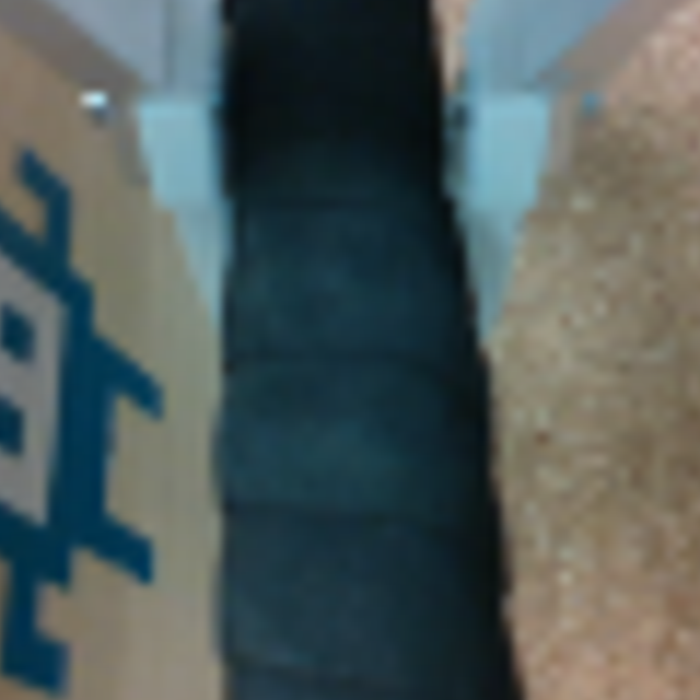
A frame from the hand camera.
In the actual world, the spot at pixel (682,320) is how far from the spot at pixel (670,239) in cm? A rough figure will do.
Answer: 2 cm.
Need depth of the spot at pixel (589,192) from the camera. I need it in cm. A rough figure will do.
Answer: 31 cm.
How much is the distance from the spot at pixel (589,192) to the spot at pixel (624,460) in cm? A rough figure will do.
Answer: 7 cm.
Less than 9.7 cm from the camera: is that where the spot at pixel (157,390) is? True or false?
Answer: False.
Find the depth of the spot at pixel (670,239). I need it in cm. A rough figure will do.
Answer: 30 cm.
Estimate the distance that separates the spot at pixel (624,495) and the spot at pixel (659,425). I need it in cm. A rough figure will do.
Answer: 2 cm.
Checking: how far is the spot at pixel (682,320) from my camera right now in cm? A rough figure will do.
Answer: 29 cm.
